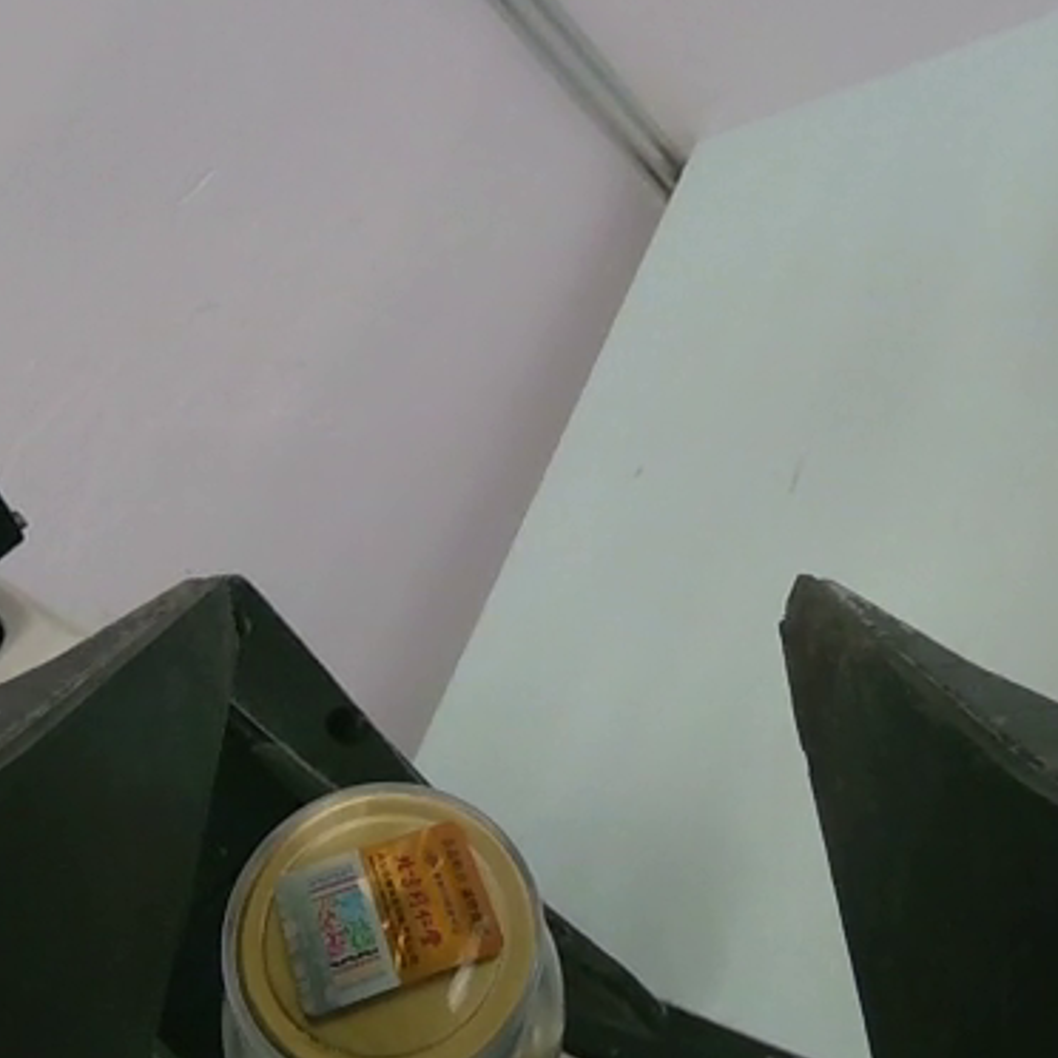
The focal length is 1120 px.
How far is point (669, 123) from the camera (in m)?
1.034
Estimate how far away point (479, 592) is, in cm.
90.4
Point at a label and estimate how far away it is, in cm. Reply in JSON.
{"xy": [391, 917], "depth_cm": 14.3}
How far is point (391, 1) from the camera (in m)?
0.900
